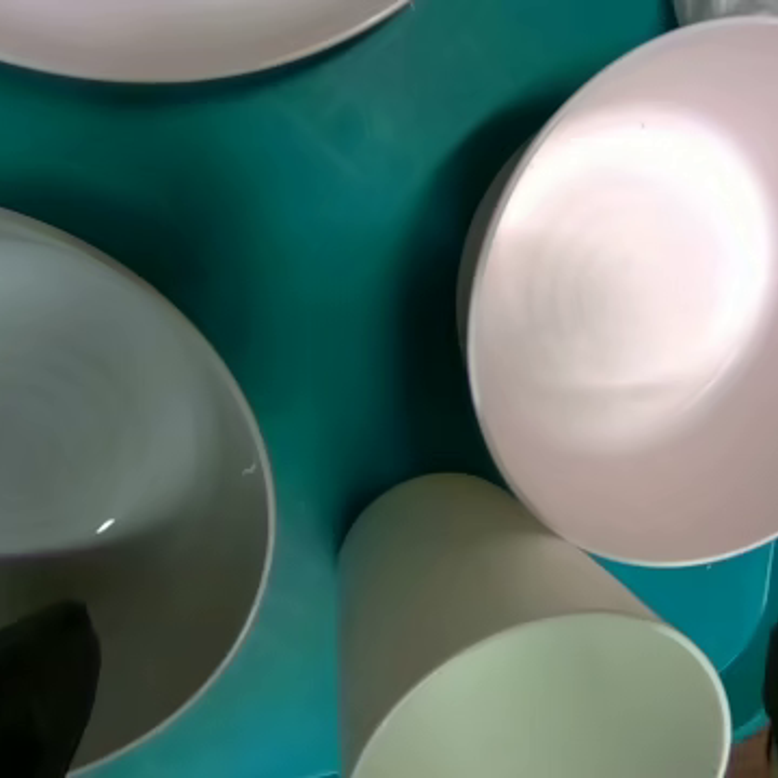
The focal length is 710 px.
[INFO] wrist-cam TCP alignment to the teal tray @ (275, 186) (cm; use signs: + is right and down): -3.7, -4.3
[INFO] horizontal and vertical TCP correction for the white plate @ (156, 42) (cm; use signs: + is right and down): -5.6, -7.4
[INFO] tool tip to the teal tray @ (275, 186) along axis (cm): 9.8
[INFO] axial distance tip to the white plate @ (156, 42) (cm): 8.7
